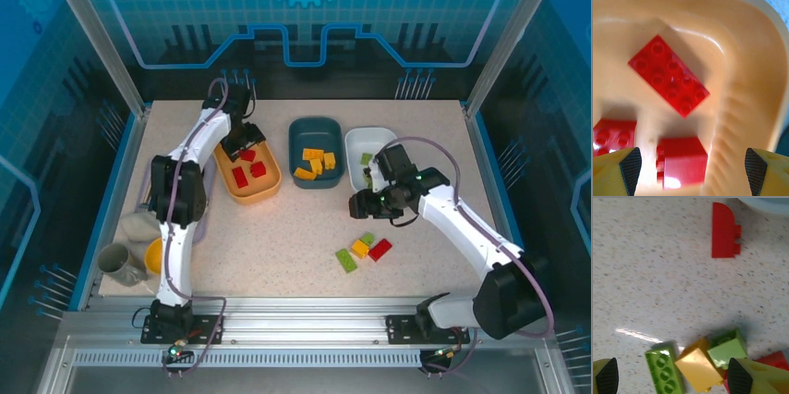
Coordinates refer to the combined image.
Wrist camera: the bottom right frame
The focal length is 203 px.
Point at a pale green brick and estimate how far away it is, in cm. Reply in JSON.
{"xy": [727, 348], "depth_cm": 18.4}
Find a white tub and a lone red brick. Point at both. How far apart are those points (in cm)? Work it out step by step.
White tub: at (761, 206), depth ≈ 12.9 cm
Lone red brick: at (725, 231), depth ≈ 17.1 cm
Gap in the image plane ≈ 1.2 cm
Depth gap = 17.1 − 12.9 = 4.2 cm
Distance = √(gap in the image plane² + depth gap²) = √(1.2² + 4.2²) = 4.4 cm
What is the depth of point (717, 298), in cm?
21.2
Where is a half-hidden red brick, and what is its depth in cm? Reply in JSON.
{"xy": [772, 361], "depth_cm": 18.9}
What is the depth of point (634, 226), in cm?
23.2
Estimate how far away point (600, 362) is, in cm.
8.4
